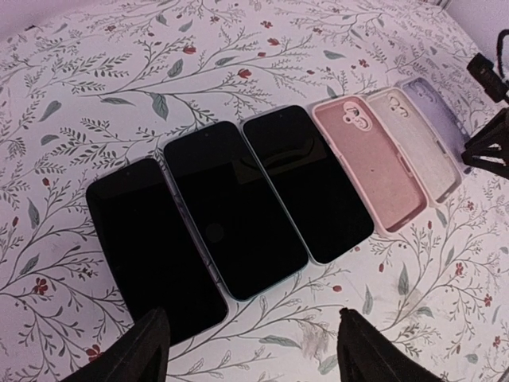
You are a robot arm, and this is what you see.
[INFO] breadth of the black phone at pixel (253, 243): 2.7 inches
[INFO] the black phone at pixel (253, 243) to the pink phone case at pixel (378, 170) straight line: 5.9 inches
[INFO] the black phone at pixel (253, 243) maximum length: 5.6 inches
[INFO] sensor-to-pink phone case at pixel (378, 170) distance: 10.1 inches
